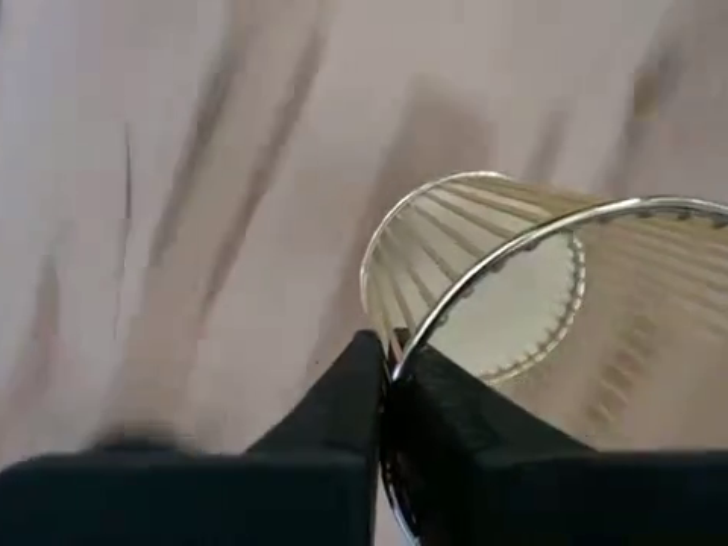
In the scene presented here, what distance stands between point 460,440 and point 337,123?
179mm

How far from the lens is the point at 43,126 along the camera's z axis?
0.695 feet

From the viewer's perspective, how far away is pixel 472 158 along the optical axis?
22.2cm

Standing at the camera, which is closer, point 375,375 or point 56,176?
point 375,375

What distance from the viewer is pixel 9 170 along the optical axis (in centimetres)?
21.4

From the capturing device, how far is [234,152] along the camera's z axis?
8.56 inches

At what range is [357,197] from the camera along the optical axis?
0.731 ft

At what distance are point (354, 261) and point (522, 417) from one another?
163 millimetres

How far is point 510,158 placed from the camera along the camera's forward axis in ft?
0.729

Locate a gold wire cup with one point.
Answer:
(571, 304)

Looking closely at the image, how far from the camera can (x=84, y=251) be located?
0.730 ft

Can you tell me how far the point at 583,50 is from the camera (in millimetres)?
215

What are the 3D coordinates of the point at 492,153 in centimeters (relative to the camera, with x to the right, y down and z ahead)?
(5.7, -5.3, 22.1)

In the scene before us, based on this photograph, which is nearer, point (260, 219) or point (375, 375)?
point (375, 375)

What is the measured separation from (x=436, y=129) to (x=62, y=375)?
0.695 feet

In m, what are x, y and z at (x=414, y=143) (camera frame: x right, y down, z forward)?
(0.022, -0.057, 0.219)

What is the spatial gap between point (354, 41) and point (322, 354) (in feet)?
0.463
